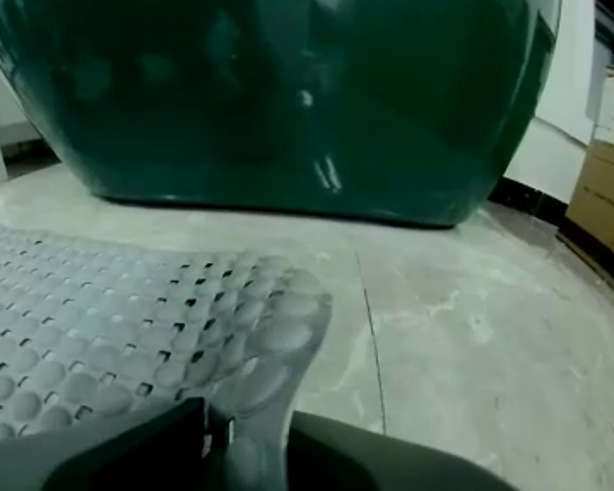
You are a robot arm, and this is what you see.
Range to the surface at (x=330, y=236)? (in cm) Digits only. 36.1
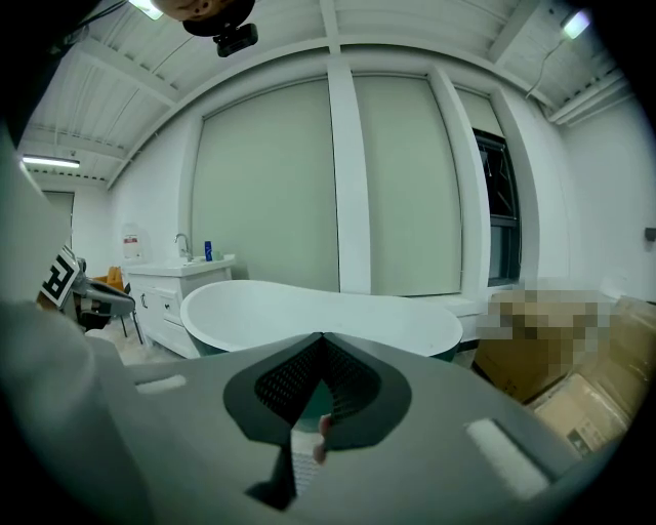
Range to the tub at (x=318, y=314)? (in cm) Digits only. 100.2
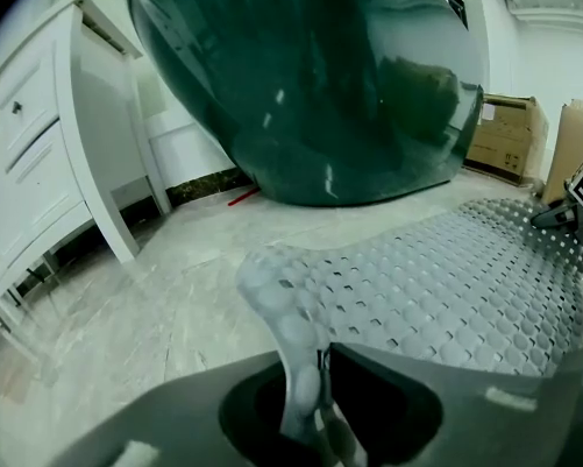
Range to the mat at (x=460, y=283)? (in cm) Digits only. 16.3
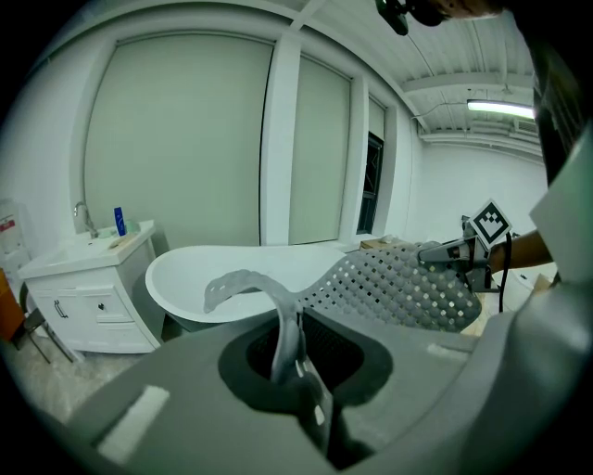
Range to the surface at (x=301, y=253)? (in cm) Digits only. 95.3
